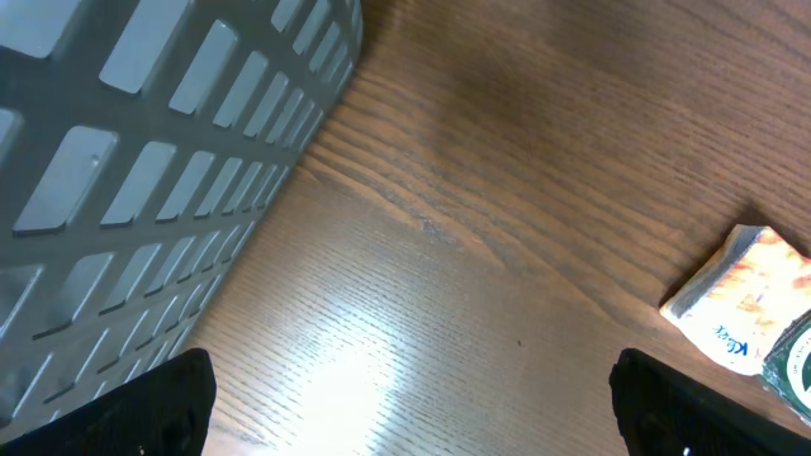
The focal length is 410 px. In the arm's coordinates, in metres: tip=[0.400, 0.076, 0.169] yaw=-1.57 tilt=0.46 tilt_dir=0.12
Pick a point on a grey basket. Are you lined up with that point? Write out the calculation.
Grey basket: at (170, 94)
Where the gripper would land: (422, 279)
Error right in the picture ≈ -0.068 m
Error up in the picture ≈ 0.071 m
Picture right, in the arm's axes = (cos(yaw), sin(yaw)) = (cos(-1.57), sin(-1.57)) = (0.001, -1.000)
Picture up, in the arm's axes = (-sin(yaw), cos(yaw)) = (1.000, 0.001)
Move = error right × picture right + error up × picture up = -0.068 × (0.001, -1.000) + 0.071 × (1.000, 0.001) = (0.071, 0.068) m
Goal = tip + move = (0.400, 0.076) + (0.071, 0.068) = (0.471, 0.144) m
Distance to move = √(0.071² + 0.068²) = 0.098 m
Lined up (within 0.02 m)? 0.098 ≥ 0.02, so no
